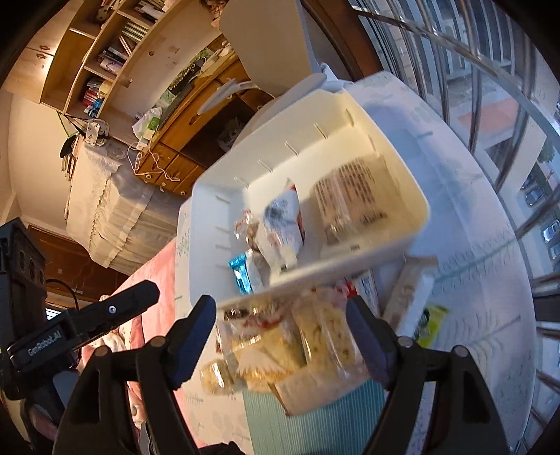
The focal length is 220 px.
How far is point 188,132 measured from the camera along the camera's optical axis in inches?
38.71

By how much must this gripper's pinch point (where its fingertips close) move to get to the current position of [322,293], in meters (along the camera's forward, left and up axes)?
(0.101, -0.045, -0.022)

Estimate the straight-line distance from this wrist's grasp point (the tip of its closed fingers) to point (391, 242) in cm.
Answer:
9.3

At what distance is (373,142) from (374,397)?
0.315 meters

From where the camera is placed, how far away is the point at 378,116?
0.277 m

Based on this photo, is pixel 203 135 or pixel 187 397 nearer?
pixel 187 397

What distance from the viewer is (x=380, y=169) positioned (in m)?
0.222

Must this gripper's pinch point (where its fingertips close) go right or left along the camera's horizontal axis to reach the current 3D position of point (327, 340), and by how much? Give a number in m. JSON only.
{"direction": "right", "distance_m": 0.047}

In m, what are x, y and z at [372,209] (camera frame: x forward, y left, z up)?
(0.209, -0.097, 0.033)

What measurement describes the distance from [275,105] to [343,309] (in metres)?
0.435

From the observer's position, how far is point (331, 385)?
0.648 ft

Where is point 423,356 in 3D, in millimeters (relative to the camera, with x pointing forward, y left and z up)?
(61, -56, -46)

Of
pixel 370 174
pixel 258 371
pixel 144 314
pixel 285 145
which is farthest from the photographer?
pixel 144 314

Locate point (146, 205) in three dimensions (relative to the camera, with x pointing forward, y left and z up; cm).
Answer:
(127.8, 94.5, 24.8)

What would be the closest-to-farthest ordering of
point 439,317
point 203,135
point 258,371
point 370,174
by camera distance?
1. point 439,317
2. point 370,174
3. point 258,371
4. point 203,135

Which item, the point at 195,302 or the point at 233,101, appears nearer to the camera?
the point at 195,302

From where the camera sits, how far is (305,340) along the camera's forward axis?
216 millimetres

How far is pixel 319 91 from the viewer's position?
0.251 m

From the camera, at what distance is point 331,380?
0.657ft

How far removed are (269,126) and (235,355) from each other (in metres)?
0.348

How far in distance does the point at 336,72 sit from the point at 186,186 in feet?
3.774

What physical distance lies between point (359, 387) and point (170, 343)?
230 mm

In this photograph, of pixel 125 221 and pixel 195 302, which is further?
pixel 125 221

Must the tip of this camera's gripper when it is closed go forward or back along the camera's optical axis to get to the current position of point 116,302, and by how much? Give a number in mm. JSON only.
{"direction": "back", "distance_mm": 25}

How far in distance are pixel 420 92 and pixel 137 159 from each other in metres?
1.504

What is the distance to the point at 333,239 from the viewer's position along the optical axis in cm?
24.3

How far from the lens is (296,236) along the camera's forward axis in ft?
0.843
